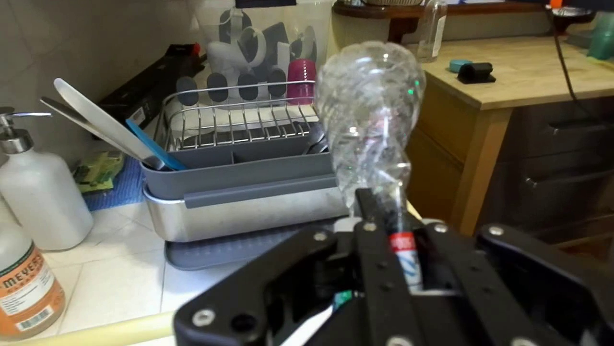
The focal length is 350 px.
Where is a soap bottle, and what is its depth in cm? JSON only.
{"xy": [39, 190], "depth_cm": 46.2}
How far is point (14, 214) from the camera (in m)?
0.481
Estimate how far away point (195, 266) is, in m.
0.432
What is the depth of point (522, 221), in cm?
134.1
